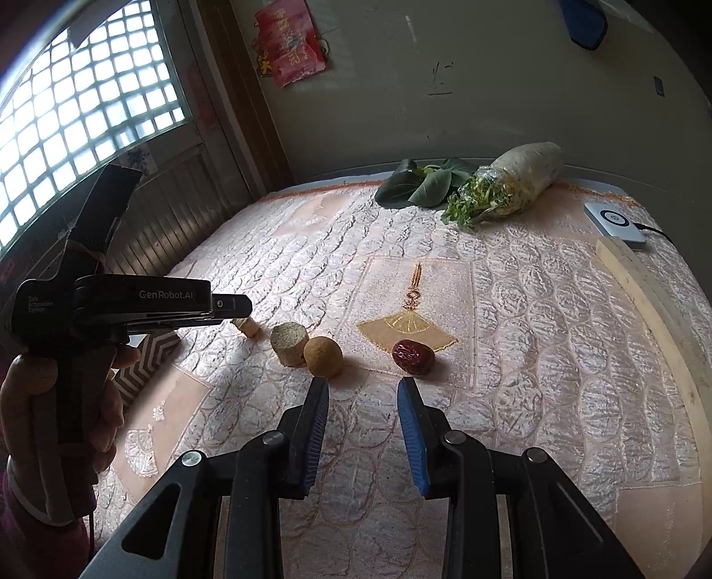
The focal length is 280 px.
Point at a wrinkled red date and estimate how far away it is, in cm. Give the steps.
Location: (413, 356)
Opposite edges: (392, 347), (432, 367)
Size in the image = √((432 - 392)² + (367 - 347)²) = 45 px
True size ≈ 2.8 cm
Distance = focal length × true size / size in the image = 280 × 2.8 / 45 = 17.4 cm
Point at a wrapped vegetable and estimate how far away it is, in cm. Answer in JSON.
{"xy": [521, 180], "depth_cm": 24.0}
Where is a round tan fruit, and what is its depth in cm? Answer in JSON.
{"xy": [324, 356], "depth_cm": 17.4}
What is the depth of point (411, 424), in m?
0.089
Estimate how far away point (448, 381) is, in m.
0.161
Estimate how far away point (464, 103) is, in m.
0.422
